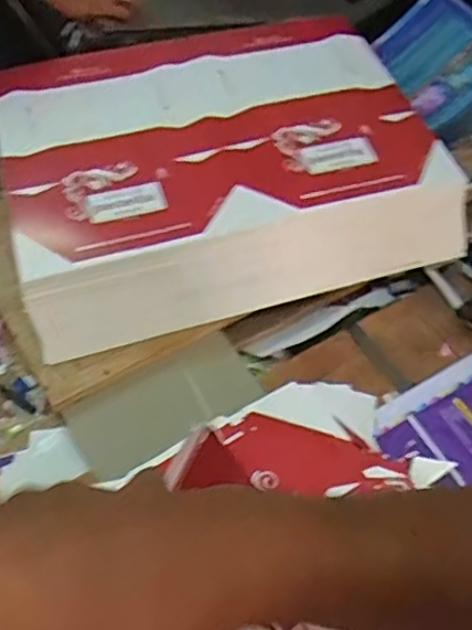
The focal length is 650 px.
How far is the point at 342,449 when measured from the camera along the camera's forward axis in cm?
68.5

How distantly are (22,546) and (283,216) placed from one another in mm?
607

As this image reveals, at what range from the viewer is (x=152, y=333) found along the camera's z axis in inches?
30.45

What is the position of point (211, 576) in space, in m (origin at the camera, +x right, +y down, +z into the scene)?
(-0.008, 0.089, 0.219)

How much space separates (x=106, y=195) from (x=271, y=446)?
0.364 meters

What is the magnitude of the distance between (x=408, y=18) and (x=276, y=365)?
2.279 ft

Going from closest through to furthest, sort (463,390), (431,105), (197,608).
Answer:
(197,608)
(463,390)
(431,105)

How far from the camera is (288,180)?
794mm

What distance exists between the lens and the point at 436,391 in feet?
2.624

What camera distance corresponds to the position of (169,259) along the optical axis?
2.425ft

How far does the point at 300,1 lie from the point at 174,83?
0.547 meters

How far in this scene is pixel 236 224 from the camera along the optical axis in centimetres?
75.7

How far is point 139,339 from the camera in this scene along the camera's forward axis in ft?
2.522

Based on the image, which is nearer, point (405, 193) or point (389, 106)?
point (405, 193)

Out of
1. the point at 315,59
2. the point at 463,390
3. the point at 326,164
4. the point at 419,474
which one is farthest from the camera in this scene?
the point at 315,59

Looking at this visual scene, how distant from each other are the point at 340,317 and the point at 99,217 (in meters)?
0.326

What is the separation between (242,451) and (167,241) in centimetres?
25.1

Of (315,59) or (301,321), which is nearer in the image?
(301,321)

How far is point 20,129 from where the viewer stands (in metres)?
0.883

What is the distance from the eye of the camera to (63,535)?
8.42 inches

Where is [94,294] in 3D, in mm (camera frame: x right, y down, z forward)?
(-162, -24, 738)

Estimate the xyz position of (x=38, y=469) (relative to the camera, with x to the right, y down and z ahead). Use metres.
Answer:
(-0.223, 0.174, 0.721)

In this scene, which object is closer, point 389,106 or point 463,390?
point 463,390
